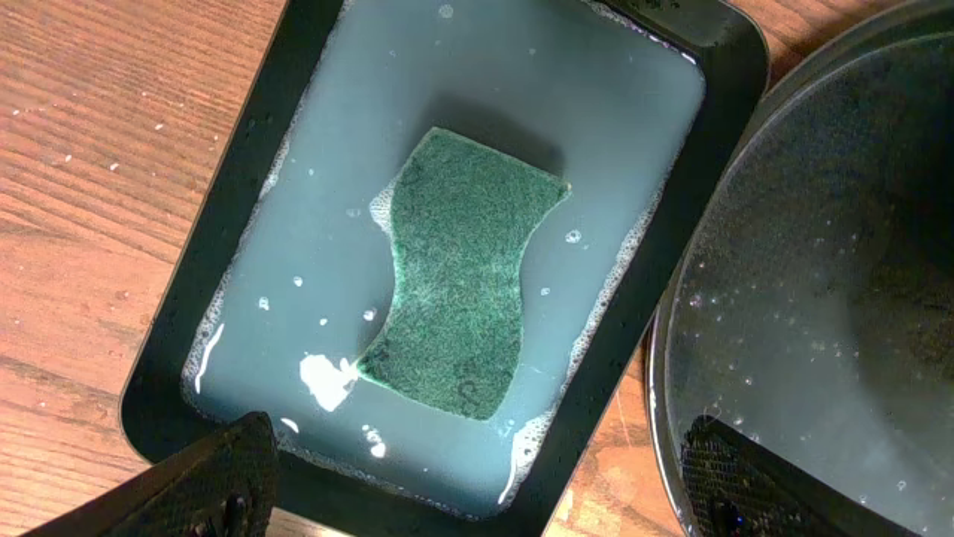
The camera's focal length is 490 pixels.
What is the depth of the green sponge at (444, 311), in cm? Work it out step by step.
True span ≈ 12.2 cm
Endpoints: (417, 400), (493, 150)
Span in the image = √((493 − 417)² + (400 − 150)²) = 261 px
Depth = focal length × true span ÷ span in the image = 490 × 12.2 ÷ 261 = 22.9 cm
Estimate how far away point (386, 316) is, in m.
0.234
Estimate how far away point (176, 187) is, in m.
0.222
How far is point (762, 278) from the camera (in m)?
0.246
